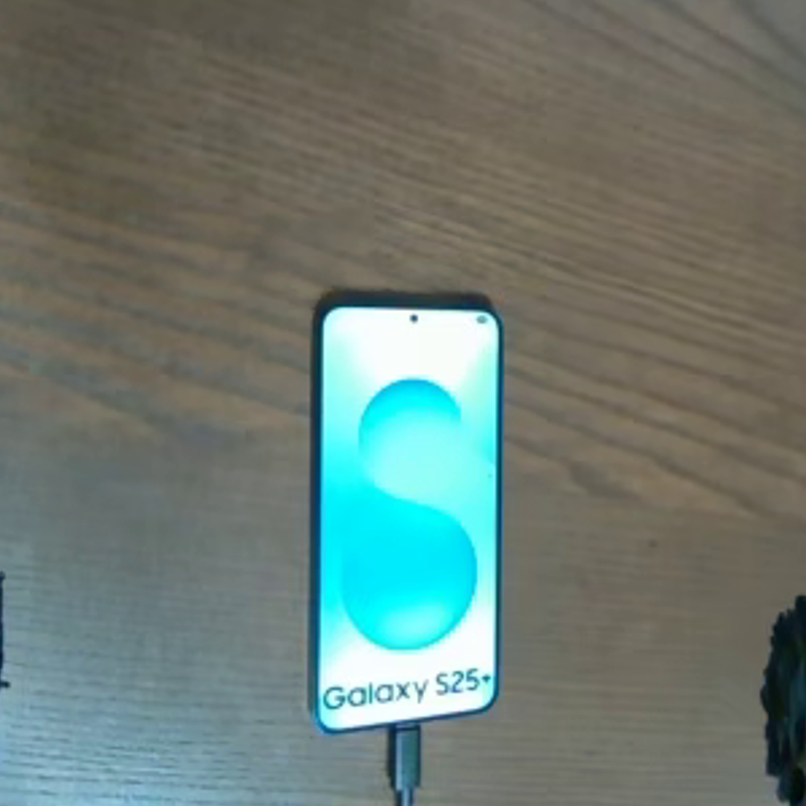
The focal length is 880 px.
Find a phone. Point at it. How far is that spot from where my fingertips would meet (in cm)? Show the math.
Where the fingertips would meet: at (372, 653), depth ≈ 9.5 cm
Phone: at (408, 346), depth ≈ 33.2 cm
Forward = object depth - fingertip depth = 33.2 - 9.5 = 23.7 cm
Right of the fingertips ≈ 1.1 cm
Down from the fingertips ≈ -3.3 cm
Straight-line distance = √(forward² + right² + down²) = √(23.7² + 1.1² + (-3.3)²) = 24.0 cm
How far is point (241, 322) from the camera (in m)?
0.317
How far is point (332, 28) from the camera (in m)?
0.333
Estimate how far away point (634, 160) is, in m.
0.382
